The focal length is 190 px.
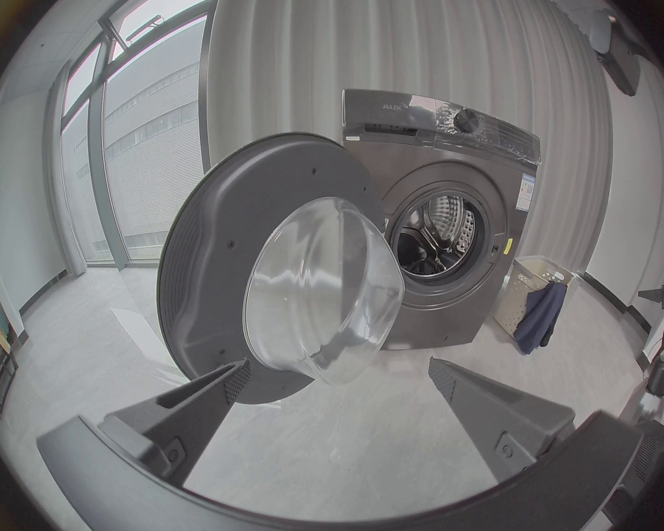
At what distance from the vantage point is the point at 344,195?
275 millimetres

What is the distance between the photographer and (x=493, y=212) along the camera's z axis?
0.43m

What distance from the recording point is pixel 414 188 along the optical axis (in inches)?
16.85

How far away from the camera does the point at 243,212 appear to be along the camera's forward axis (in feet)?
0.53

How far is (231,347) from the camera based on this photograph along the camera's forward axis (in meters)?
0.19

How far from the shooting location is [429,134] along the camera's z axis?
1.141 ft

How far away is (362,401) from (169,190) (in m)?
1.59

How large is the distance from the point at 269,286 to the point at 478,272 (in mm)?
634

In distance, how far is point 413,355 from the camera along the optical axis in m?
0.69

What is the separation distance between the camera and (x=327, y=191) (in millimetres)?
243

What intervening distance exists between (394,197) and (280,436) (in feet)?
2.46

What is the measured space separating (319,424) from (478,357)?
0.70 metres

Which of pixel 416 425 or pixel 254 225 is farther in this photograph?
pixel 416 425

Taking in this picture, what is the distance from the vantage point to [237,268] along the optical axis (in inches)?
6.83

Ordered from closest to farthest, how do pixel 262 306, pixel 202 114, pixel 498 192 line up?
pixel 262 306
pixel 498 192
pixel 202 114

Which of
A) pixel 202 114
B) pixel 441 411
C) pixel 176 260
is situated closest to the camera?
pixel 176 260

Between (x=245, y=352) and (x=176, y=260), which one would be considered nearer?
(x=176, y=260)

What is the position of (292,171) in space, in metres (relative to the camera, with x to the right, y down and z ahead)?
(-0.043, -0.101, 0.188)

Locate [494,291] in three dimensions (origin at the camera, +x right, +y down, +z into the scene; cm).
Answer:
(58.9, 9.5, 54.5)

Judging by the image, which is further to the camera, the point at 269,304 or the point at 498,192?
the point at 498,192

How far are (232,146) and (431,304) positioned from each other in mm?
1129

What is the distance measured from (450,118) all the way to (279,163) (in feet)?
1.43

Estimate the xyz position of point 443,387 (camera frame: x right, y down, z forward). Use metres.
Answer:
(0.057, 0.063, 0.077)
